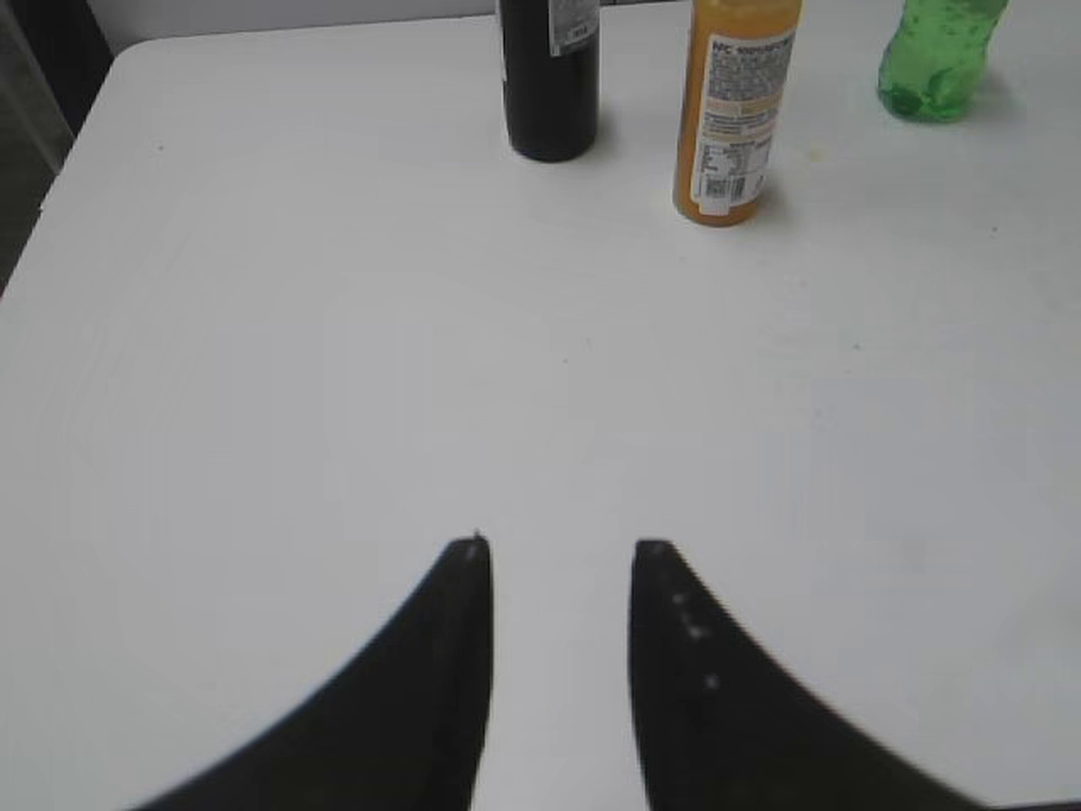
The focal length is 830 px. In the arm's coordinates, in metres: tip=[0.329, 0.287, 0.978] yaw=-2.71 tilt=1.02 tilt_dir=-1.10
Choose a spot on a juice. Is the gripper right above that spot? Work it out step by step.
Juice: at (738, 105)
Where the gripper would land: below the image
Offset right in the image ≈ 0.086 m
Offset up in the image ≈ 0.315 m
Image right, in the arm's axes = (cos(yaw), sin(yaw)) = (cos(-2.71), sin(-2.71)) = (-0.908, -0.418)
Image up, in the arm's axes = (-sin(yaw), cos(yaw)) = (0.418, -0.908)
Move = offset right × image right + offset up × image up = 0.086 × (-0.908, -0.418) + 0.315 × (0.418, -0.908) = (0.054, -0.322) m
New position = tip + move = (0.329, 0.287) + (0.054, -0.322) = (0.383, -0.035) m
Length of the move = √(0.054² + (-0.322)²) = 0.326 m
Lined up (within 0.02 m)? 0.326 ≥ 0.02, so no
